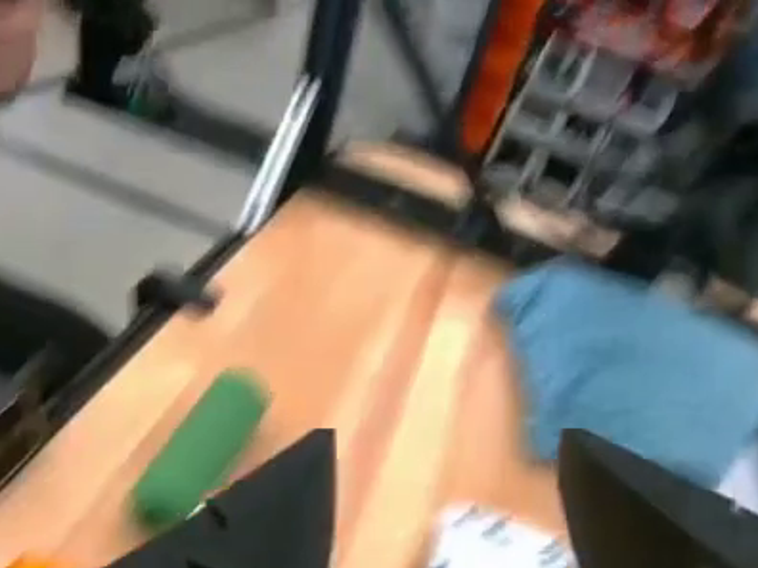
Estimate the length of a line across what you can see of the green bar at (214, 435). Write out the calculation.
Physical size ~ 10.7 cm
Edge pixels: (145, 526), (257, 381)
Apparent size = sqrt((257 - 145)**2 + (526 - 381)**2) = 183 px
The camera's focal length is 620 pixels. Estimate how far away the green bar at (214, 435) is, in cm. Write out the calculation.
Depth = focal length * physical size / apparent size = 620 * 10.7 / 183 = 36.3 cm
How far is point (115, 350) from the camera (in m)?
0.41
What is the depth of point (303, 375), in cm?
44.3
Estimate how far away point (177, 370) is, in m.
0.42
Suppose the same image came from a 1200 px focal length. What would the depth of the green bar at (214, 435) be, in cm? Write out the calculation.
Depth = focal length * physical size / apparent size = 1200 * 10.7 / 183 = 70.2 cm
